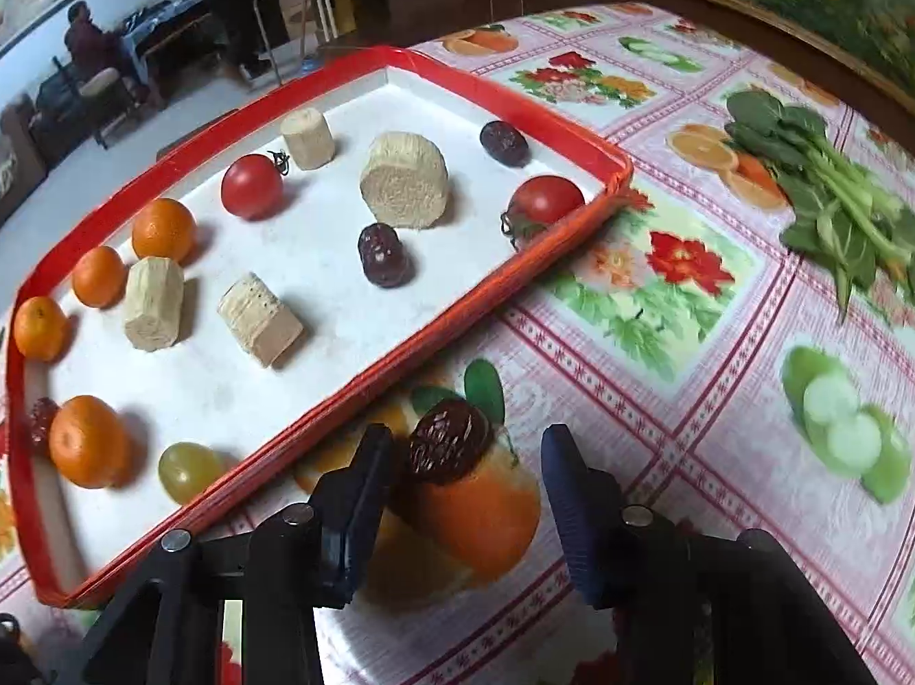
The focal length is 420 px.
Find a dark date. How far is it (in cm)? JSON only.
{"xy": [449, 439], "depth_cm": 11.7}
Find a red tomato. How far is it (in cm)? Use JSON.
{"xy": [250, 183], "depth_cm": 17.2}
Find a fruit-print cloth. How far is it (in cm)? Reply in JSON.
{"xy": [658, 341], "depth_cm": 14.2}
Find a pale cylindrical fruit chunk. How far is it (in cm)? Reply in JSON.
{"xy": [307, 136], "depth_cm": 19.0}
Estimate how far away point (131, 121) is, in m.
2.326
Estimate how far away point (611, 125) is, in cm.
22.4
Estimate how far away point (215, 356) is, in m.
0.148
